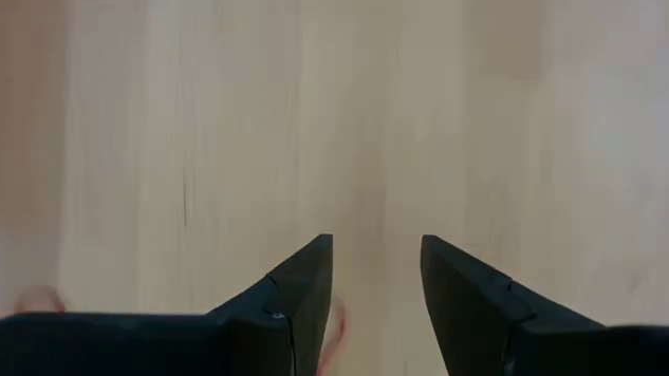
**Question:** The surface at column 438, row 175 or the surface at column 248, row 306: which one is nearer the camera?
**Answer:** The surface at column 248, row 306, by the look of it.

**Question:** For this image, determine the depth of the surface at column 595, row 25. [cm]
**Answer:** Looks like 18.9 centimeters.

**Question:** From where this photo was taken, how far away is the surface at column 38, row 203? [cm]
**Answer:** Looks like 19.1 centimeters.

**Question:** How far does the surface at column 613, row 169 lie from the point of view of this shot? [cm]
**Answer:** Looks like 18.6 centimeters.

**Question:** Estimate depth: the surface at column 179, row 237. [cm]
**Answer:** Looks like 18.9 centimeters.

